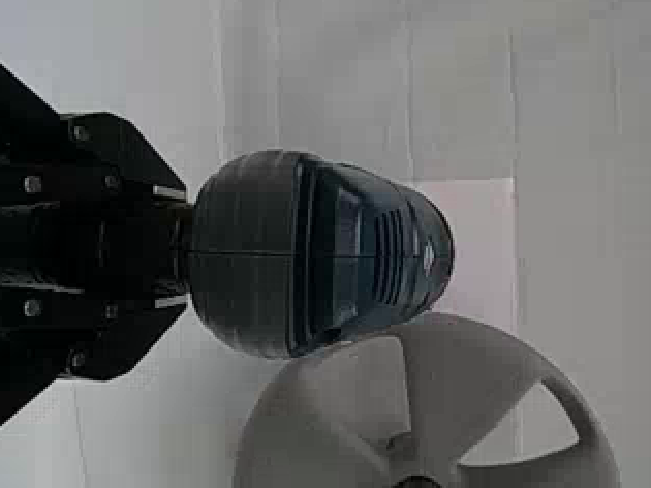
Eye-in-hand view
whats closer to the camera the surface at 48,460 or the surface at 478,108 the surface at 48,460
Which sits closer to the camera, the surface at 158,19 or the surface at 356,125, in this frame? the surface at 158,19
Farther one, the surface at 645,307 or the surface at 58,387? the surface at 645,307
